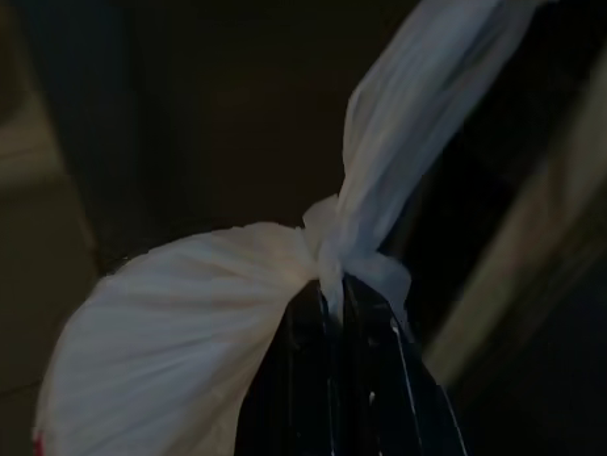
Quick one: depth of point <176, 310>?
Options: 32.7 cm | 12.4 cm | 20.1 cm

12.4 cm

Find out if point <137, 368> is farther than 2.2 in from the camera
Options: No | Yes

Yes

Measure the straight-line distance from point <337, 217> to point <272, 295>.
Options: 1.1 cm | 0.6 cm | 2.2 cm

2.2 cm

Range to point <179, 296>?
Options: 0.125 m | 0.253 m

0.125 m

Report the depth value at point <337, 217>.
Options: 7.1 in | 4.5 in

4.5 in

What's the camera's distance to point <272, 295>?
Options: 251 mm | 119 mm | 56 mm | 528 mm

119 mm

